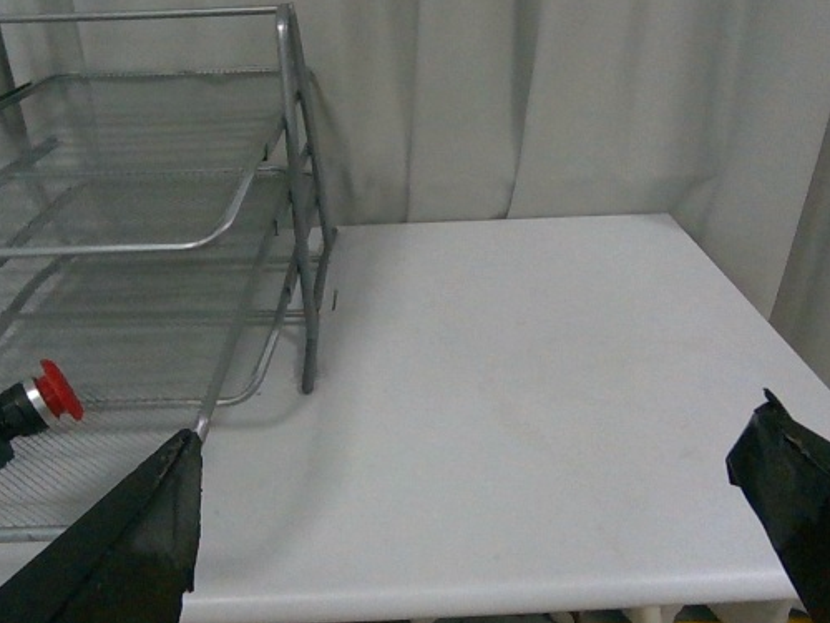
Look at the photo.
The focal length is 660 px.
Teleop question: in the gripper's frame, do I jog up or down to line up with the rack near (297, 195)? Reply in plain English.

For pointing at the rack near (297, 195), the required vertical shift in the gripper frame is down.

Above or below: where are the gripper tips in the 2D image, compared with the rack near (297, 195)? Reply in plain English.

The gripper tips appear below the rack near (297, 195) in the 2D image.

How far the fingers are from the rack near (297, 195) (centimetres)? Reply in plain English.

The gap between the jaw tips and the rack near (297, 195) is about 43.8 cm.

